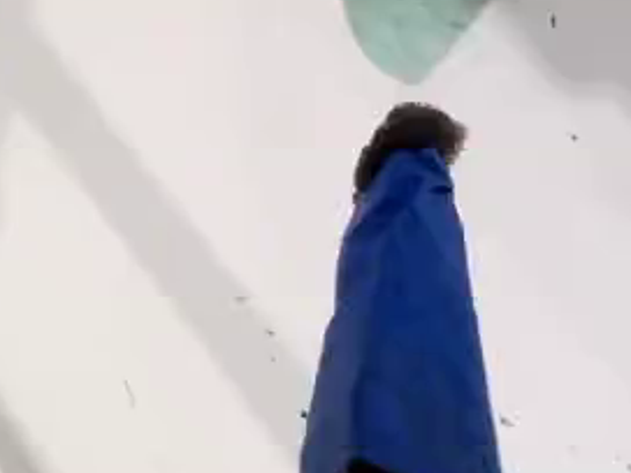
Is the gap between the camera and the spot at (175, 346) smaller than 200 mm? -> no
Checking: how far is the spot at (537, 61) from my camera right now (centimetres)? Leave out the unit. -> 23.6
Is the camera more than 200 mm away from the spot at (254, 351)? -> yes
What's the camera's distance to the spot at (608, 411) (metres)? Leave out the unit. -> 0.258
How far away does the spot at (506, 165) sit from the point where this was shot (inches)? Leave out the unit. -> 9.9
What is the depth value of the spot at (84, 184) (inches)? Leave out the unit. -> 14.2
